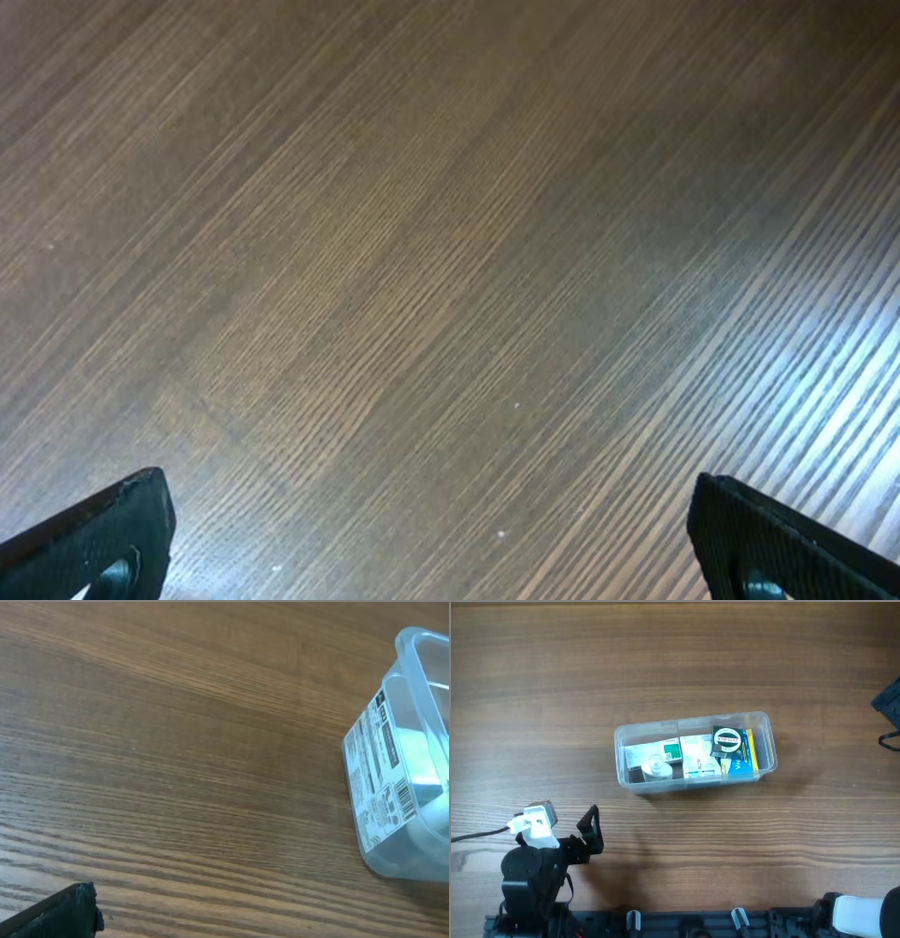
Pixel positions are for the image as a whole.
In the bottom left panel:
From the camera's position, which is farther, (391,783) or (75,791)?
(75,791)

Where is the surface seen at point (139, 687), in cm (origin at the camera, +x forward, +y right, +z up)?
(26.9, -5.5, 5.5)

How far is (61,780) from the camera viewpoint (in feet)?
0.725

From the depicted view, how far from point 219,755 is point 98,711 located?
0.255ft

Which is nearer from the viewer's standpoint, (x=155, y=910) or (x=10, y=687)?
(x=155, y=910)

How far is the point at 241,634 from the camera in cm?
32.7

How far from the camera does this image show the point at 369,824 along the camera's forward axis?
22.1 cm

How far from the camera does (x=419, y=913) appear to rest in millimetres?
224

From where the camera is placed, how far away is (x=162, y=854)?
0.211 metres

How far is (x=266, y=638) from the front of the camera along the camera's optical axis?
33.3 centimetres

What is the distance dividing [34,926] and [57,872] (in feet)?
0.405

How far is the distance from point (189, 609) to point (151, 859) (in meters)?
0.215

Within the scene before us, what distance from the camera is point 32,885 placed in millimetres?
190

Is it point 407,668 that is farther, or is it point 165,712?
point 165,712

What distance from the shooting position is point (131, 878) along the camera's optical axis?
0.659ft

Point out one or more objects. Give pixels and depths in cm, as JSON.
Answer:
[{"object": "container", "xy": [418, 836], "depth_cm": 18.3}]

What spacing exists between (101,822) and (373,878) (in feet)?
0.530

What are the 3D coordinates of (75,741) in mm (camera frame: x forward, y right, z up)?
(236, -83, 16)
